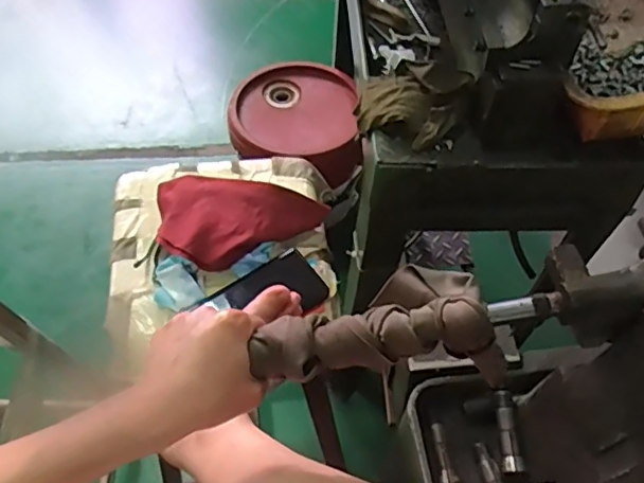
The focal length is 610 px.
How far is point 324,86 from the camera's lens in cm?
136.2

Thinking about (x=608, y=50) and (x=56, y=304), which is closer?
(x=608, y=50)

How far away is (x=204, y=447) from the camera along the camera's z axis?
52.8 cm

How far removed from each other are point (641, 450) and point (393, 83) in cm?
55.3

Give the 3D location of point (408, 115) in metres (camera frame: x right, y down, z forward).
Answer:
(0.109, -0.159, 0.769)

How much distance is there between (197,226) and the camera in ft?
2.243

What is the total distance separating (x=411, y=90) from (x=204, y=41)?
1.390 meters

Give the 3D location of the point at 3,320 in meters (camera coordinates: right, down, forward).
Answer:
(-0.410, 0.102, 0.783)

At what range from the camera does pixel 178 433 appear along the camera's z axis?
35.9 cm

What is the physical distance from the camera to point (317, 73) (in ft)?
4.534

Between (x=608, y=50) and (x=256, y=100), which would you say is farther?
(x=256, y=100)

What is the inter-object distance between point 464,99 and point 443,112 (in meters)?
0.034

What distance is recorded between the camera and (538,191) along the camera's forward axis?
0.838m

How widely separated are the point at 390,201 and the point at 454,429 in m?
0.320

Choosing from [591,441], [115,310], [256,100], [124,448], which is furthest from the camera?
[256,100]

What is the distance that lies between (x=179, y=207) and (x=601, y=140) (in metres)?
0.554

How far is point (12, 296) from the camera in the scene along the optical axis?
147.9 cm

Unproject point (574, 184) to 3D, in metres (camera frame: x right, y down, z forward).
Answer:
(0.344, -0.077, 0.827)

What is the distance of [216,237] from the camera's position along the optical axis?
67.4cm

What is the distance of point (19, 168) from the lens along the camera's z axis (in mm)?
1685

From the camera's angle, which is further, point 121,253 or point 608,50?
point 608,50

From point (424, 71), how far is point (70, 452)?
63.4 centimetres

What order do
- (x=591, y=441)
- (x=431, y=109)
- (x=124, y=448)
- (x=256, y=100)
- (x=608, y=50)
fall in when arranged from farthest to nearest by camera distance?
(x=256, y=100) → (x=608, y=50) → (x=431, y=109) → (x=591, y=441) → (x=124, y=448)
